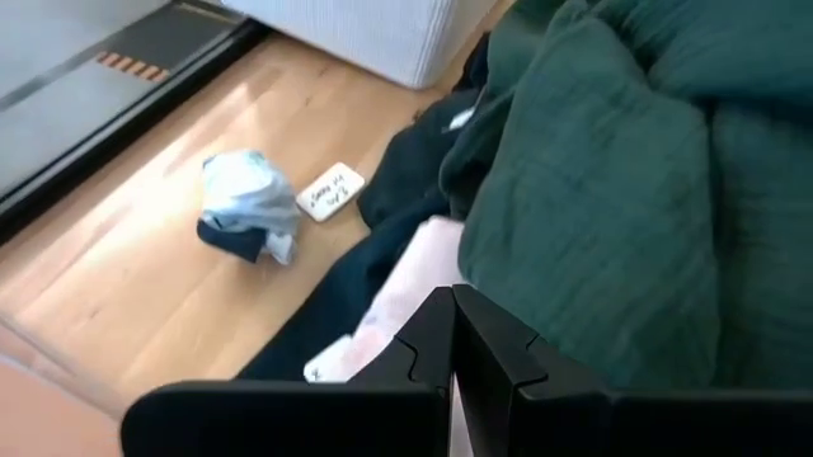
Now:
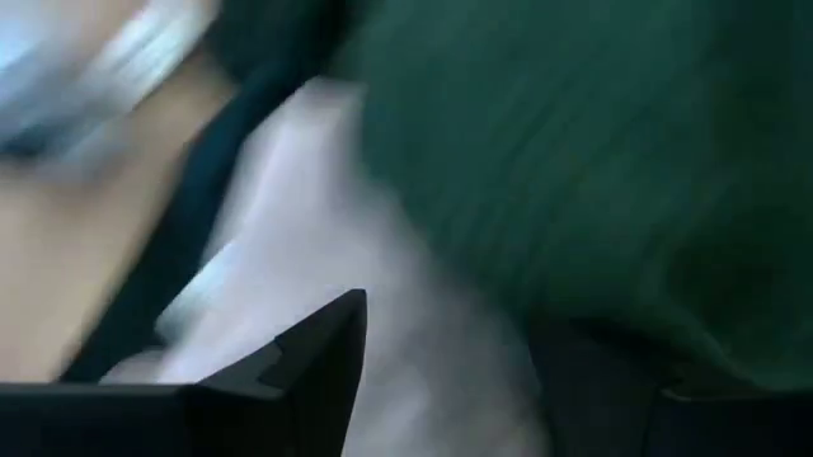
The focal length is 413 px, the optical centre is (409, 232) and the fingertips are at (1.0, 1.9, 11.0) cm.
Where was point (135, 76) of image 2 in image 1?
[314, 209]
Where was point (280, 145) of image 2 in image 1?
[428, 235]
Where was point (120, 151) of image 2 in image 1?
[291, 254]
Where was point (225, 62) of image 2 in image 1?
[370, 209]
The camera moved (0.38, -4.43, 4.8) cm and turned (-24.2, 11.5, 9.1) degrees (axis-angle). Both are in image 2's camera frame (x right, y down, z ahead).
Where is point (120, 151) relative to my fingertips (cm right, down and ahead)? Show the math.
Match in image 1: (291, 254)
Lens distortion: small
Without the rotation = (291, 254) rotated by (24.2, -11.5, -9.1) degrees = (173, 96)
Disparity in y = 96 - 151 = -55 px
Pixels from centre = 96 - 232 = -136 px
Depth = (focal length * move down - pixels from centre * move ahead) / disparity = (413 * (-4.43) - (-136) * 4.8) / (-55) = (-1829.59 - (-652.8)) / (-55) = -1176.79 / (-55) = 21.4 cm
Right of the camera: about -15.2 cm
Down from the camera: about -4.3 cm
Offset = (right, down, depth) - fingertips = (-15.2, -4.3, 21.4) - (1.0, 1.9, 11.0) = (-16.2, -6.2, 10.4) cm
Between the fingers? no
